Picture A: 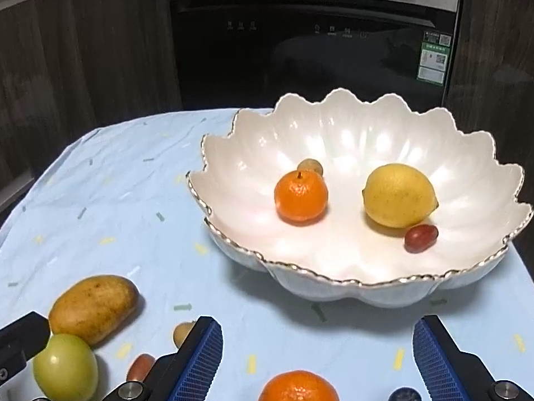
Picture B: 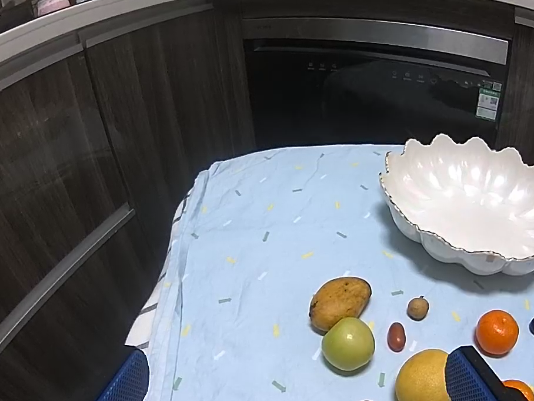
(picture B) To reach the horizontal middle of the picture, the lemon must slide left.
